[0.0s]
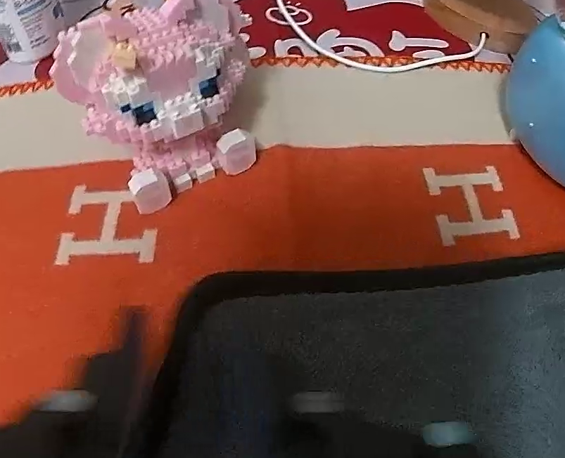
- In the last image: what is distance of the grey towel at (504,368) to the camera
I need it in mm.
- About 148 millimetres from the camera.
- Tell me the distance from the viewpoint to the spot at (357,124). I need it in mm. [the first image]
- It's 224 millimetres away.
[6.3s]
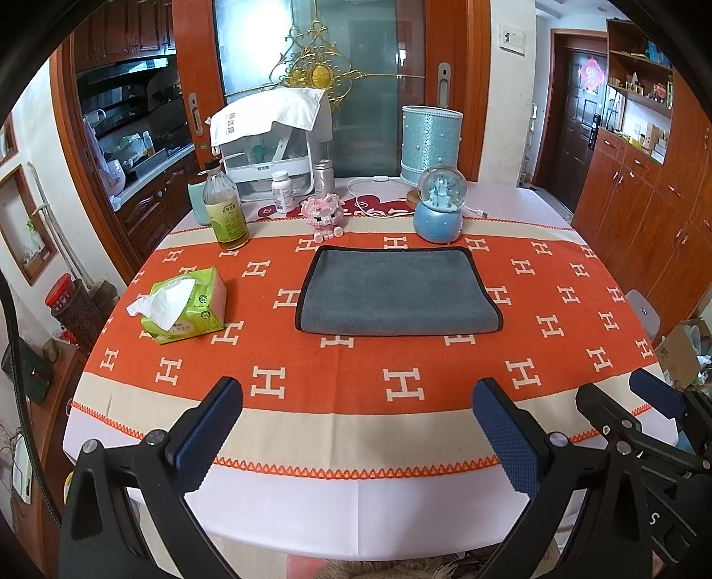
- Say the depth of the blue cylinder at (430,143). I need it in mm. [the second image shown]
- 489 millimetres, roughly.
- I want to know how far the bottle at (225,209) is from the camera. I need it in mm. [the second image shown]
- 473 millimetres or so.
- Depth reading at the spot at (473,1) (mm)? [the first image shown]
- 279 millimetres.
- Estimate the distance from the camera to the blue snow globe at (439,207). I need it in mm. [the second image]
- 485 millimetres from the camera.
